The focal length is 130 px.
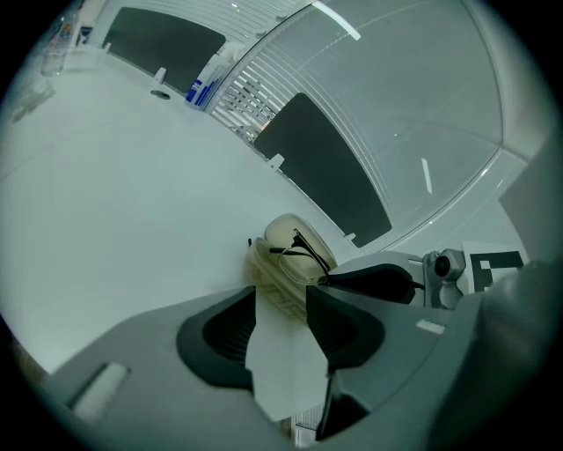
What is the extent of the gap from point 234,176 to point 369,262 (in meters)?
0.270

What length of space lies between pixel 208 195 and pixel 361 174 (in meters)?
0.517

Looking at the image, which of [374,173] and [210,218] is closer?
[210,218]

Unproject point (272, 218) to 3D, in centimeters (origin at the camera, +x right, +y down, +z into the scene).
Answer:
(-1.9, -1.0, 27.0)

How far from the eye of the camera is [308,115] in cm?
34.1

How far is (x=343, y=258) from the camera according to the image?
46.0 cm

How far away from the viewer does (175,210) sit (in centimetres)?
12.9

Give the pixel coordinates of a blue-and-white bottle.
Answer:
[201, 88]

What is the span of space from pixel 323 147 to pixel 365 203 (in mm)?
314

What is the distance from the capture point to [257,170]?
1.160 feet

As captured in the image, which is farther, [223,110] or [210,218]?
[223,110]

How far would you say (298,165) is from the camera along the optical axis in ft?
1.465

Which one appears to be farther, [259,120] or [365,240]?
[365,240]

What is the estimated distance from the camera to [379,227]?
2.019 ft

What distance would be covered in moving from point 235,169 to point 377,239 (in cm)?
86.4

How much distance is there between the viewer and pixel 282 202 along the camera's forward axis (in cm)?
35.3

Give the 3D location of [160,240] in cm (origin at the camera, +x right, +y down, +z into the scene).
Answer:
(-11.6, 1.7, 10.1)

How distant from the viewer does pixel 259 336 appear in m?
0.117
